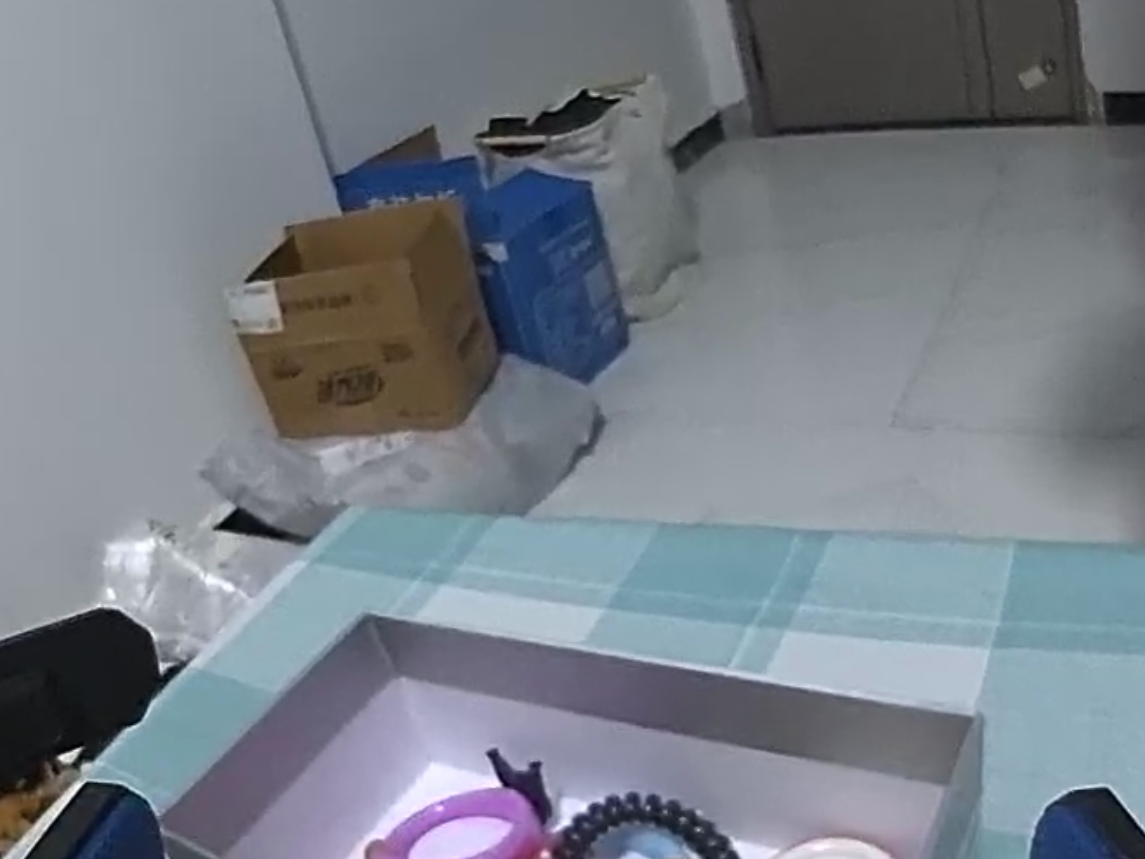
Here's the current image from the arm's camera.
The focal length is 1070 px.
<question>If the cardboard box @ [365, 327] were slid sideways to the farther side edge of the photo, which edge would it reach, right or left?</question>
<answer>Right</answer>
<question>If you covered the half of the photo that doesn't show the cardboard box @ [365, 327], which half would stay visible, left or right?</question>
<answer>Left</answer>
